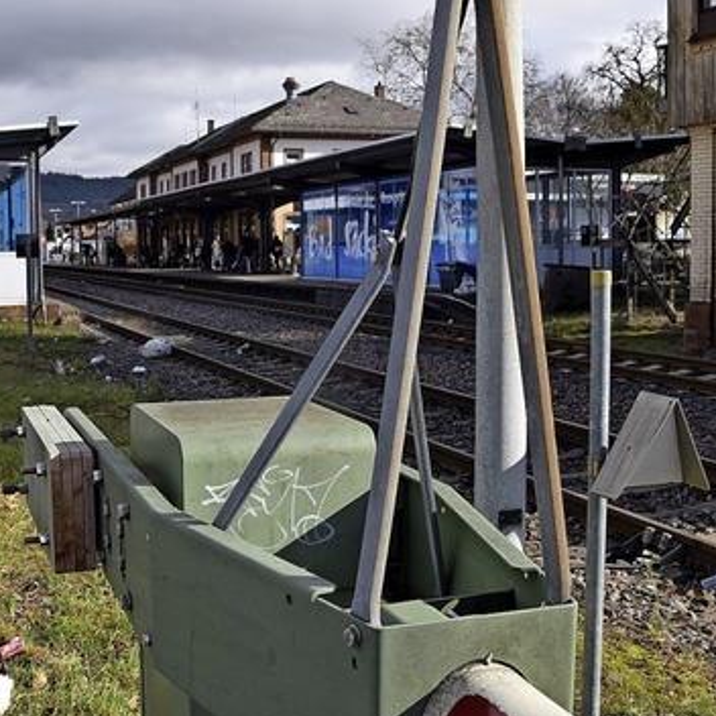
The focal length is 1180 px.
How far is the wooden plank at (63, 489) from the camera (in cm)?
283.6
